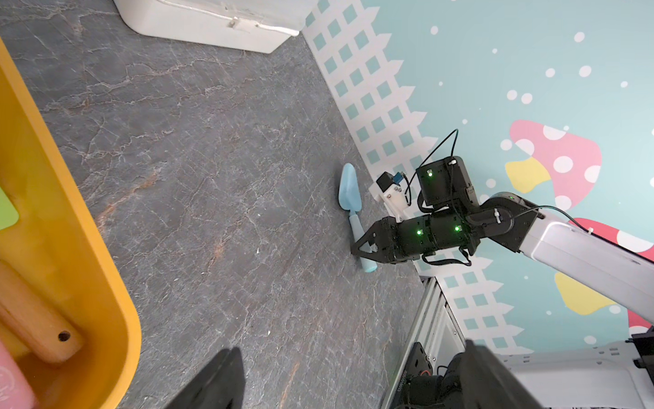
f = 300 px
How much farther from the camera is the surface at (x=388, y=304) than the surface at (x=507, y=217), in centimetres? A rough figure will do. 22 cm
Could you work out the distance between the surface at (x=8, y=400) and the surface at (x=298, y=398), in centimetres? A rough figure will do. 27 cm
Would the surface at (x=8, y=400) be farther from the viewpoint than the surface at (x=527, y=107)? no
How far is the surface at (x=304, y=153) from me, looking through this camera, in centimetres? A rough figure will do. 55 cm
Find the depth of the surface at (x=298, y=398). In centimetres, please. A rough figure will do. 38 cm
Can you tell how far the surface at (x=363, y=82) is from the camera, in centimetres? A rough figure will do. 74 cm
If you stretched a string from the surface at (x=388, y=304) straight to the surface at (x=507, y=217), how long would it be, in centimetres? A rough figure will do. 30 cm
